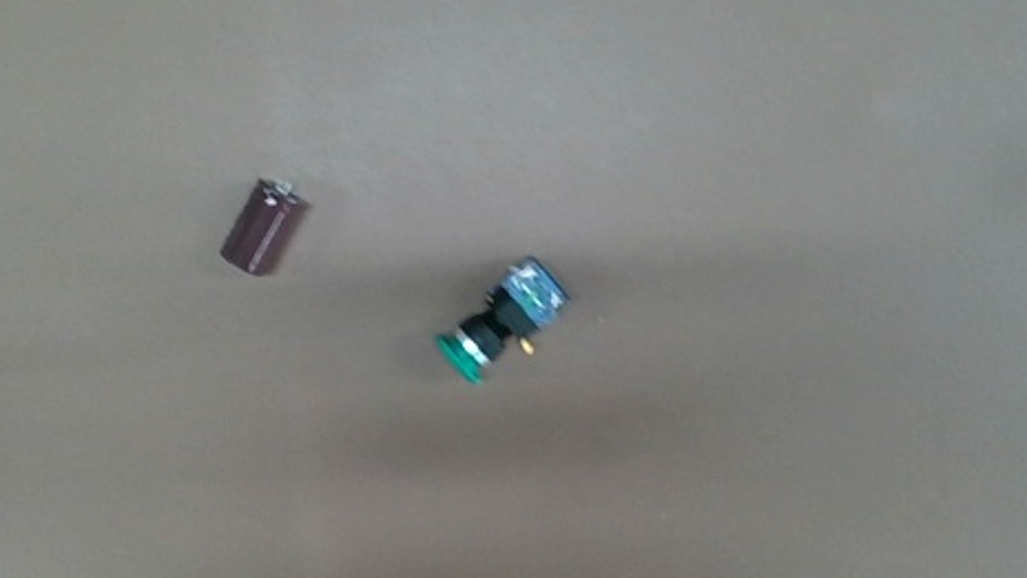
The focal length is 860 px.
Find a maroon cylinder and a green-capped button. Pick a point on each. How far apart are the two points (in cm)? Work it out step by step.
Maroon cylinder: pixel (260, 226), depth ~ 49.7 cm
Green-capped button: pixel (496, 320), depth ~ 50.7 cm
Gap in the image plane ~ 14.8 cm
Depth gap = 50.7 - 49.7 = 1.0 cm
Total distance = sqrt(gap in the image plane**2 + depth gap**2) = sqrt(14.8**2 + 1.0**2) = 14.8 cm
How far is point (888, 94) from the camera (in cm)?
48.9
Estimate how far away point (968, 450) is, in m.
0.531
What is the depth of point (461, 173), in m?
0.509
